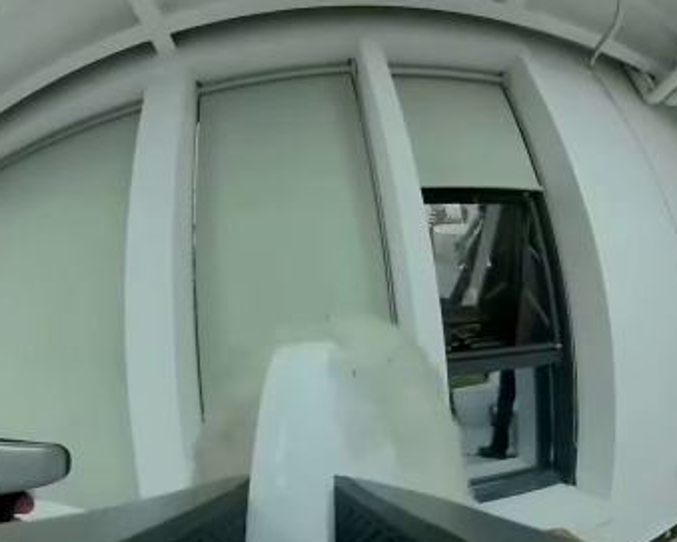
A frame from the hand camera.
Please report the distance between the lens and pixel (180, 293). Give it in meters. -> 1.044
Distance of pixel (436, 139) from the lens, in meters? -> 1.437
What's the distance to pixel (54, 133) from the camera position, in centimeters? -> 136.2
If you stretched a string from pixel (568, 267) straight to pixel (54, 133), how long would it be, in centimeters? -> 285.4
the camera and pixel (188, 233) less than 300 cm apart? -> Yes.
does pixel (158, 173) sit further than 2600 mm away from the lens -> No.
